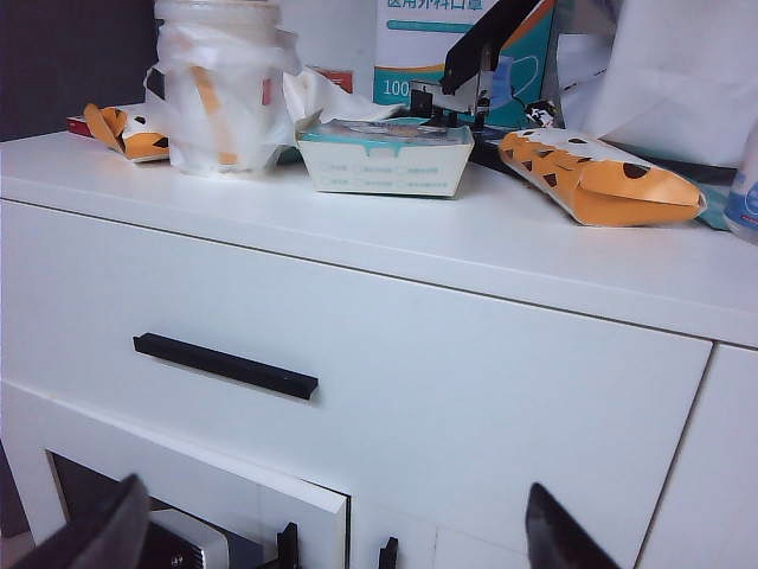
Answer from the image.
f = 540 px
Where would the black drawer handle land, top or bottom, once the image is given a quarter-turn counterclockwise?
a: bottom b: top

a

Scanning this image right to left, as in Arabic, would you reach the orange bag at <591, 178> before or after the centre?
a: before b: after

a

Turning the picture 90 degrees clockwise into portrait, which half would hold the black drawer handle, the top or bottom?
a: bottom b: top

b

